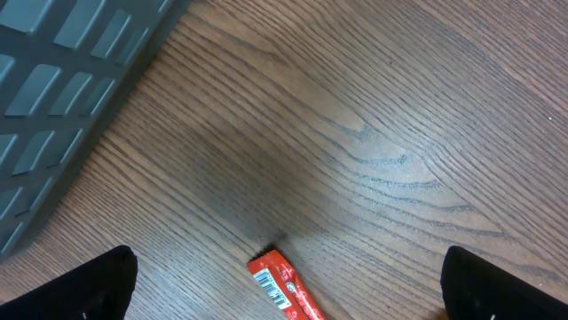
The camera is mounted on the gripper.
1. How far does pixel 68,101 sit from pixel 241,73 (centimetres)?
11.0
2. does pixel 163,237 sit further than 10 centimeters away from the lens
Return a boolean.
true
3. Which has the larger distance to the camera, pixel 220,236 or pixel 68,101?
pixel 220,236
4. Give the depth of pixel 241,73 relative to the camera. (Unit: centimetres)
21.7
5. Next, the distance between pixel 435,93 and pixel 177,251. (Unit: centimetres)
23.3
